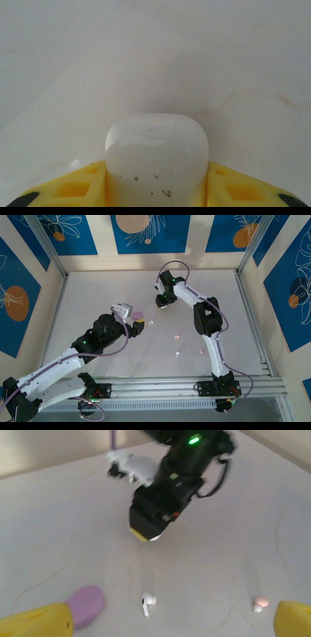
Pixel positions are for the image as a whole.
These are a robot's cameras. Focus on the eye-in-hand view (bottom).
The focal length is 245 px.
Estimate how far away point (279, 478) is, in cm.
61.7
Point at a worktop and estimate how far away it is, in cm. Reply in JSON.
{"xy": [231, 555], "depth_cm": 43.0}
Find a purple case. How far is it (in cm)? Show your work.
Position in the image: (85, 606)
Edges: (81, 588), (92, 620)
Apparent size = √((92 − 81)² + (620 − 588)²) = 34 px
Actual size ≈ 4.6 cm
Depth = focal length × actual size / apparent size = 245 × 4.6 / 34 = 33.1 cm
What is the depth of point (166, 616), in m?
0.34
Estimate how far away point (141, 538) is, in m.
0.38
